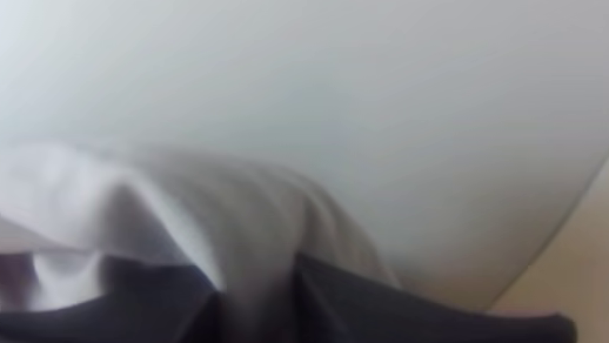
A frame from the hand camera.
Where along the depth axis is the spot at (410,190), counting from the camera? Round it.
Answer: Roughly 58 cm
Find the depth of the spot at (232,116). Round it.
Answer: Roughly 51 cm
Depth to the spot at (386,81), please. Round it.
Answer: Roughly 48 cm
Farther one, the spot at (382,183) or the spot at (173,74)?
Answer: The spot at (382,183)
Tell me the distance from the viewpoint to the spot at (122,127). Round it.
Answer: Roughly 51 cm
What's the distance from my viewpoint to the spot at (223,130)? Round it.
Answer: Roughly 52 cm
